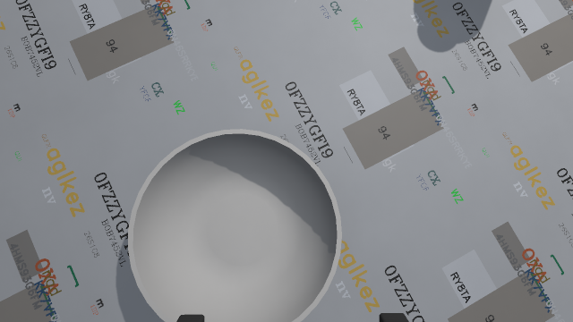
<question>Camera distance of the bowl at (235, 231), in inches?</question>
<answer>Its depth is about 9.0 in.</answer>
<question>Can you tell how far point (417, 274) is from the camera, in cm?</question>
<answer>Roughly 23.3 cm.</answer>
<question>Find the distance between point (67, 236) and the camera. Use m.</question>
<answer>0.227 m.</answer>
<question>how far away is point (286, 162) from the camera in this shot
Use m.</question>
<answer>I'd say 0.218 m.</answer>
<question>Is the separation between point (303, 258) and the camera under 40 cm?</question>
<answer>Yes.</answer>
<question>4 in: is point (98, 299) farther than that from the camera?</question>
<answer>Yes.</answer>
